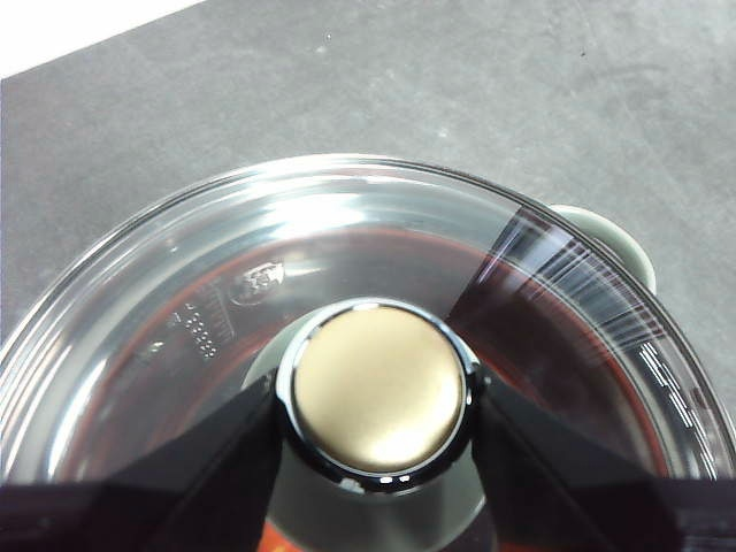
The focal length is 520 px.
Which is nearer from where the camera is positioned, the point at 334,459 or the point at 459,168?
the point at 334,459

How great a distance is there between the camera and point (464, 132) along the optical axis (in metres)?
0.45

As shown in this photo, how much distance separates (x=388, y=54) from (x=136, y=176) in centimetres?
25.8

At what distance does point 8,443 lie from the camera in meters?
0.15

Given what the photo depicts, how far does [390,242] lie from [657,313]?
0.313ft

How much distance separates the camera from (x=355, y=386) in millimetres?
110

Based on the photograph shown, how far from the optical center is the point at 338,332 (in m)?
0.12

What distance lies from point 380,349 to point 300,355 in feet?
0.06

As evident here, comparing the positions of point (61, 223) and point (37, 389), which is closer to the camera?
point (37, 389)

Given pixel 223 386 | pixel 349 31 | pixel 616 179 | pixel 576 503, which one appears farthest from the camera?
pixel 349 31

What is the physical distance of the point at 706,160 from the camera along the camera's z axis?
44.5 cm

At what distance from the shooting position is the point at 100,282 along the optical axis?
172 mm

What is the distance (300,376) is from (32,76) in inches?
19.69

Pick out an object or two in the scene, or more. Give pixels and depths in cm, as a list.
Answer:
- knob [377,388]: 11.0 cm

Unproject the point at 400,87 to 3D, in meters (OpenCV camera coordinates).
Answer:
(0.022, -0.172, 0.477)

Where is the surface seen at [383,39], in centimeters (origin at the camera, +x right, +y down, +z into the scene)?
(0.7, -23.3, 51.5)

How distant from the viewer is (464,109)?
46.5 centimetres

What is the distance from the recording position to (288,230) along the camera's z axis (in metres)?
0.20
